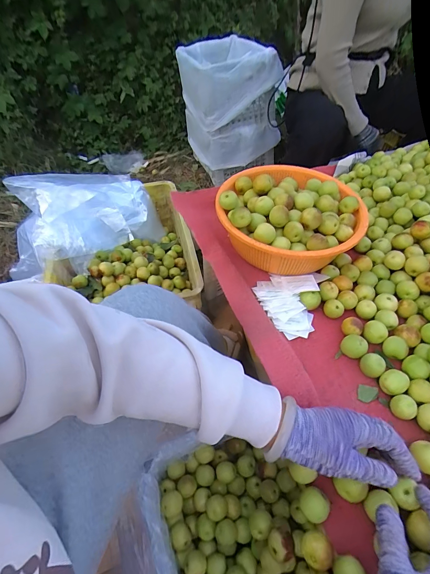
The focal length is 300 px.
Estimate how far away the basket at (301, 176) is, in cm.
56.8
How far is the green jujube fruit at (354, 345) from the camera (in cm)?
45.2
